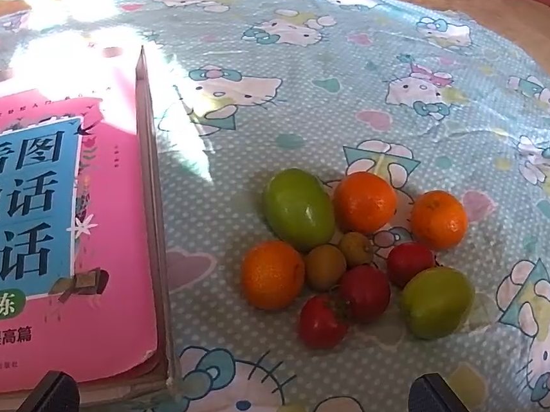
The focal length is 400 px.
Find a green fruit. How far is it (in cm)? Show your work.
Location: (296, 202)
Endpoints: (279, 172), (316, 245)
Size in pixels = √((316 − 279)² + (245 − 172)²) = 82 px
Actual size ≈ 4.9 cm
Depth = focal length × actual size ÷ size in pixels = 400 × 4.9 ÷ 82 = 23.9 cm
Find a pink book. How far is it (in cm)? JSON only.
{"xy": [10, 260], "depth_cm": 21.5}
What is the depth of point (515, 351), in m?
0.20
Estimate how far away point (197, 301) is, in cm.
22.1
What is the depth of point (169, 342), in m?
0.17
